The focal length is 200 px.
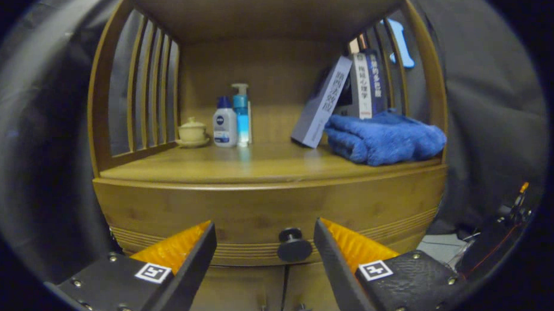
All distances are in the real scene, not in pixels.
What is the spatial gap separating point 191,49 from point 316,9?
0.396 meters

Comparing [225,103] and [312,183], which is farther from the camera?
[225,103]

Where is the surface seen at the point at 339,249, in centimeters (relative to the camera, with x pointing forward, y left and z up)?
(10.0, -3.8, -6.5)

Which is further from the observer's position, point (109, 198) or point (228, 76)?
point (228, 76)

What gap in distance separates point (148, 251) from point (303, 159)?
24.8 cm

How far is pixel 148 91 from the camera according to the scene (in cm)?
33.2

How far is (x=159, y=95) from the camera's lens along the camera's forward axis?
0.383 metres

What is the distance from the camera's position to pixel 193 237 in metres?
0.116

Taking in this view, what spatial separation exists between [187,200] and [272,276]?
0.179m

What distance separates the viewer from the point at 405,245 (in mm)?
249

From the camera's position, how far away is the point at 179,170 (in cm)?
23.6

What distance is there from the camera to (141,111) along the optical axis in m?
0.321

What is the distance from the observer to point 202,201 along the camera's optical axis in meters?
0.200

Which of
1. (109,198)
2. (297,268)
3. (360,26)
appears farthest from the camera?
(360,26)

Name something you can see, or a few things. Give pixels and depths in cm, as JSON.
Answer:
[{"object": "blue towel", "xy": [386, 137], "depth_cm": 22.7}, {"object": "drawer", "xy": [215, 213], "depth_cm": 20.5}, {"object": "countertop", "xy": [239, 168], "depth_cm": 25.2}, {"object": "lidded cup", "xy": [192, 132], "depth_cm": 43.7}]

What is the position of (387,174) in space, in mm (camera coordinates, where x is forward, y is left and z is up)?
(223, -142, -29)

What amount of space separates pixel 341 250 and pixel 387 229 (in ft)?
0.642

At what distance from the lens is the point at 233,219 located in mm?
208
